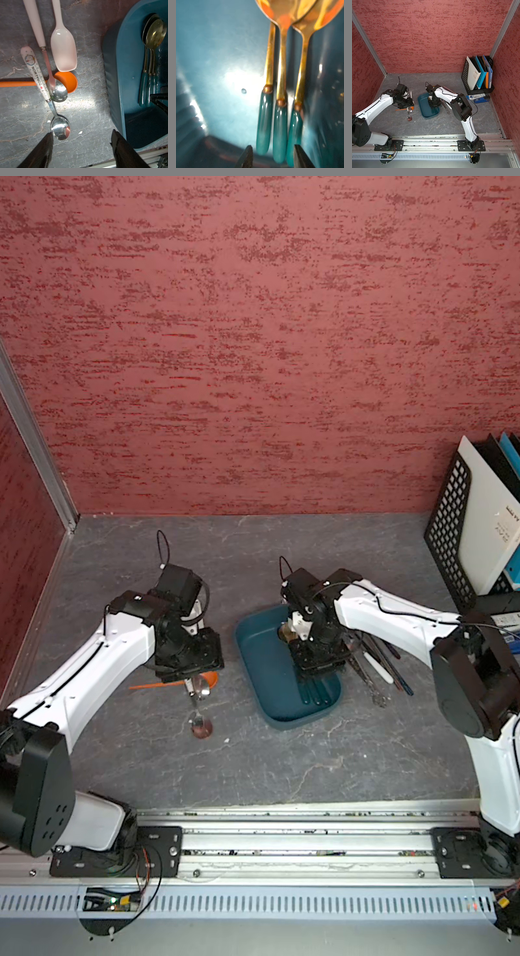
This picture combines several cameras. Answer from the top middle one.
How big is the sideways gap from the hand to the storage box at <221, 64>, and which way?
=> Left: 47 mm.
Measured only along the gripper's pointing direction, how far away from the fingertips is the storage box at <221, 64>?
=> 33 mm.
Figure out if the end effector must move up or down in its own image frame to point at the storage box at <221, 64>.
=> Up.
